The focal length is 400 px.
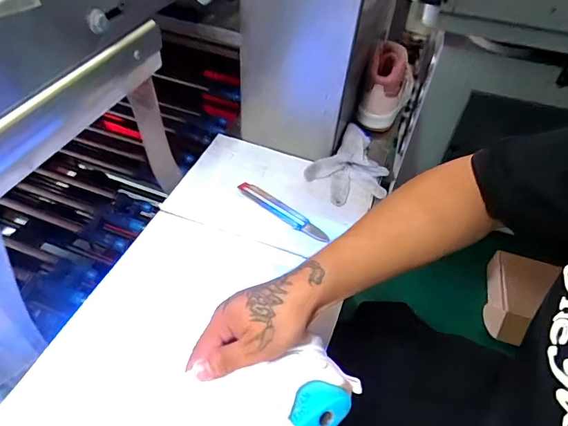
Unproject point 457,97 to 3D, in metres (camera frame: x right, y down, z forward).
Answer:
(0.558, -0.371, 1.298)

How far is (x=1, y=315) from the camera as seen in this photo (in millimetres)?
410

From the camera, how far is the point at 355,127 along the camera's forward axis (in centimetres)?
73.8

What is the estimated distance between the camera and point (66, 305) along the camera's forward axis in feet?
1.803

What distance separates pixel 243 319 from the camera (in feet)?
1.231

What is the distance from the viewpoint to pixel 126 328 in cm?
50.2

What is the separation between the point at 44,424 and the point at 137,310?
149 mm

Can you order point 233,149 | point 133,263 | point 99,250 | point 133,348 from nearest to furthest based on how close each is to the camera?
point 133,348 → point 133,263 → point 99,250 → point 233,149

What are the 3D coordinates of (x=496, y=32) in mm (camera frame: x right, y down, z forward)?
(435, -368, 824)

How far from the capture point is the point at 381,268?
0.401 meters

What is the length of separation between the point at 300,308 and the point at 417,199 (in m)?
0.164

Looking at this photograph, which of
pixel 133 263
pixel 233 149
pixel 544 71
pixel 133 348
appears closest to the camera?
pixel 133 348

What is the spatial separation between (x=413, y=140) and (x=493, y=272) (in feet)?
1.771

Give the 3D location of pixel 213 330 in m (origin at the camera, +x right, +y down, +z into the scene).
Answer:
(-0.069, 0.113, 0.390)

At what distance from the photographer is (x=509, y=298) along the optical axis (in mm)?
1274

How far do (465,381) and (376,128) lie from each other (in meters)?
0.456

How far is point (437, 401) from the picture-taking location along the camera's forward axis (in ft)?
1.770

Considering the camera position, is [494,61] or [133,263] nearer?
[133,263]

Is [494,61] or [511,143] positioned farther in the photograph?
[494,61]

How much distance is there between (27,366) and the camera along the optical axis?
0.446 meters

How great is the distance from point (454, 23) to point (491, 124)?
494 mm

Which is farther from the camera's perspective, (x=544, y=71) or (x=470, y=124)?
(x=470, y=124)
